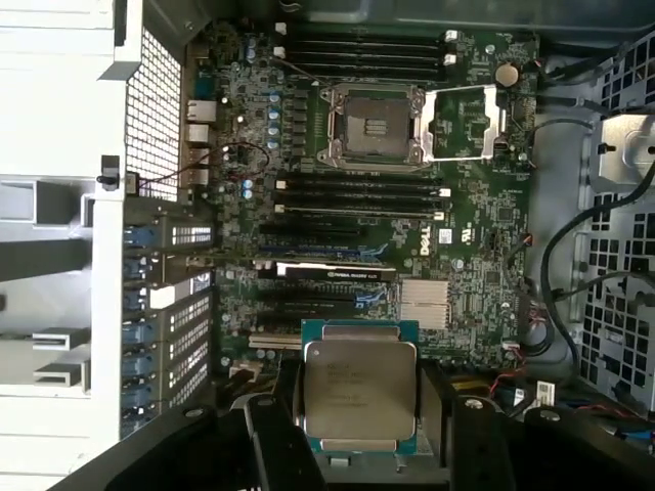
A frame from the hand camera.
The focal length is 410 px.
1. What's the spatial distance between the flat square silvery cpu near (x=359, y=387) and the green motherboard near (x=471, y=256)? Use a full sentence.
The distance from the flat square silvery cpu near (x=359, y=387) to the green motherboard near (x=471, y=256) is 25.1 cm.
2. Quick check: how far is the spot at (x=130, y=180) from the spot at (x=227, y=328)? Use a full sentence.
Between the spot at (x=130, y=180) and the spot at (x=227, y=328), the distance is 18.6 cm.
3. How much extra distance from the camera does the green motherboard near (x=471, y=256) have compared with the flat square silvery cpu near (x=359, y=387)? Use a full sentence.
The green motherboard near (x=471, y=256) sits deeper in the scene than the flat square silvery cpu near (x=359, y=387), by 21.6 cm.
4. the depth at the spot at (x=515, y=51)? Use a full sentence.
Relative to the camera, the spot at (x=515, y=51) sits at a depth of 36.1 cm.
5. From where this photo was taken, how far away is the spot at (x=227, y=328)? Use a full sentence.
From the lens, the spot at (x=227, y=328) is about 37.6 cm away.
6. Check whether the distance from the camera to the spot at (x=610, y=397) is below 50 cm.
Yes.
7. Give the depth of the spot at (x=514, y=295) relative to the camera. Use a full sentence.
The spot at (x=514, y=295) appears at a camera distance of 37.3 cm.
